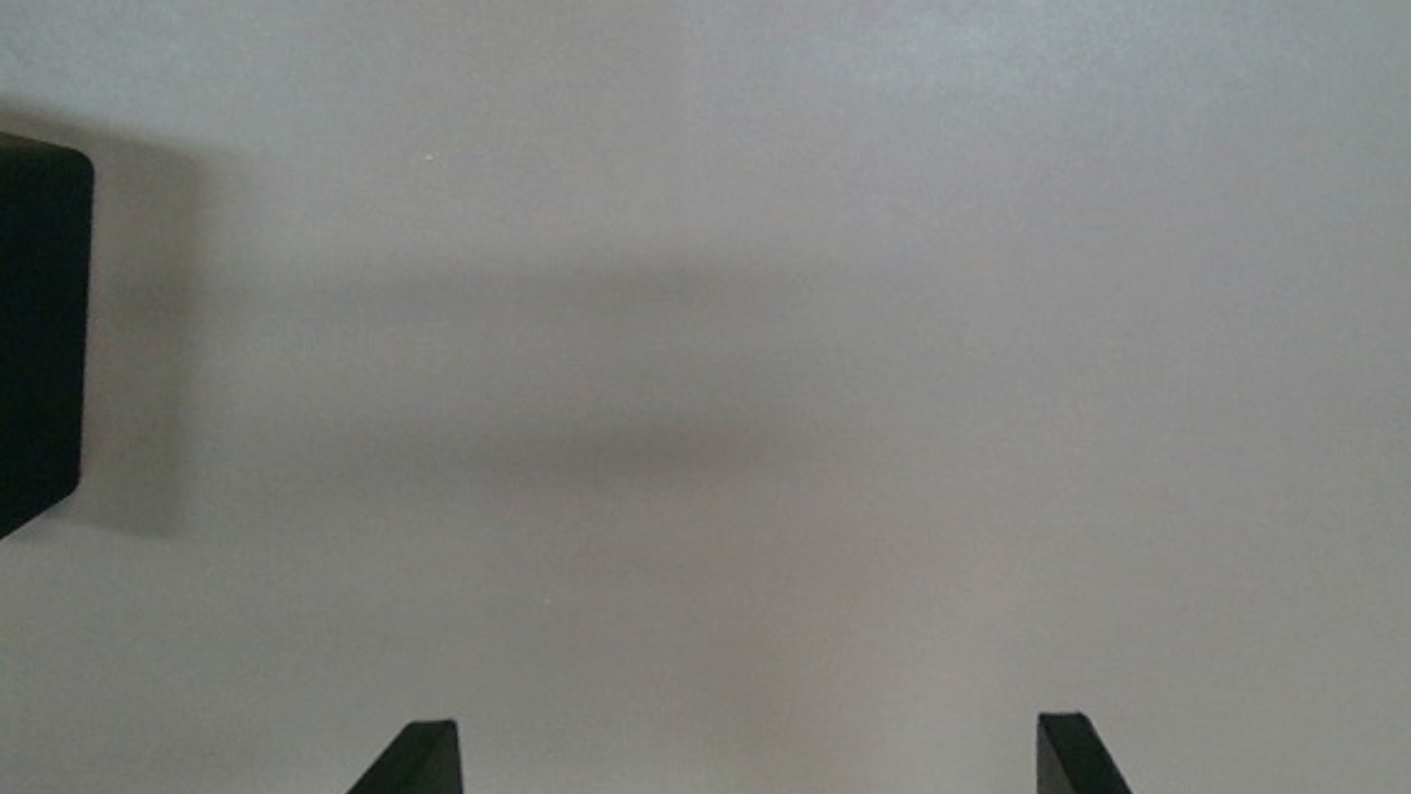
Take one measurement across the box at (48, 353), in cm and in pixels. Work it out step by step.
Real size ≈ 21.8 cm
Edge pixels: (48, 142), (48, 509)
Apparent size = 509 - 142 = 367 px
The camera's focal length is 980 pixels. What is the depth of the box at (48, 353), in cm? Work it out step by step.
Distance = focal length · real size / apparent size = 980 · 21.8 / 367 = 58.2 cm
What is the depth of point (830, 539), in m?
0.63
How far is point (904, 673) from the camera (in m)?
0.65
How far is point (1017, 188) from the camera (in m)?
0.57
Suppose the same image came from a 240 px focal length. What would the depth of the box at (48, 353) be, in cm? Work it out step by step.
Distance = focal length · real size / apparent size = 240 · 21.8 / 367 = 14.3 cm
